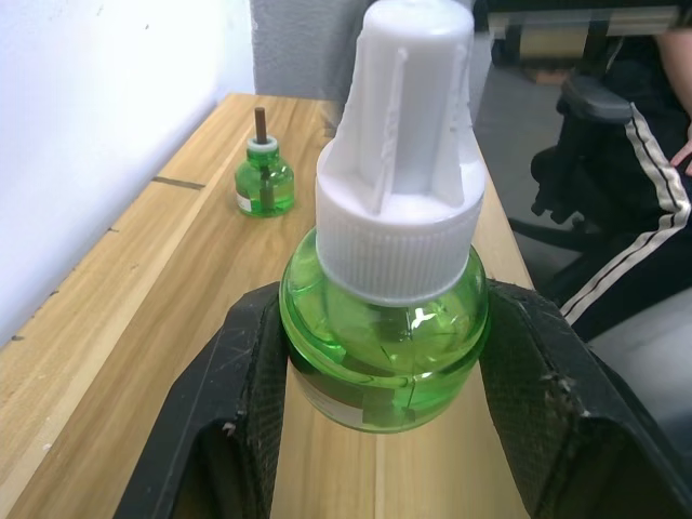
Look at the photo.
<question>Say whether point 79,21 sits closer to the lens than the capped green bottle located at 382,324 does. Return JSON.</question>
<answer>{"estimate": false}</answer>
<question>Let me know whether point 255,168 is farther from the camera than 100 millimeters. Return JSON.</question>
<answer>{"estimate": true}</answer>
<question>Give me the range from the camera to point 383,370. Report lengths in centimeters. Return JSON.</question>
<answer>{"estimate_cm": 7.3}</answer>
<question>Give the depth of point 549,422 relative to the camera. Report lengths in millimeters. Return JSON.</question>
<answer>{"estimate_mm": 63}</answer>
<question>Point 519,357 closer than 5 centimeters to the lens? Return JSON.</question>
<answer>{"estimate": false}</answer>
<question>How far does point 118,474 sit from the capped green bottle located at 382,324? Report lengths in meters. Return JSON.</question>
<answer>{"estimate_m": 0.160}</answer>
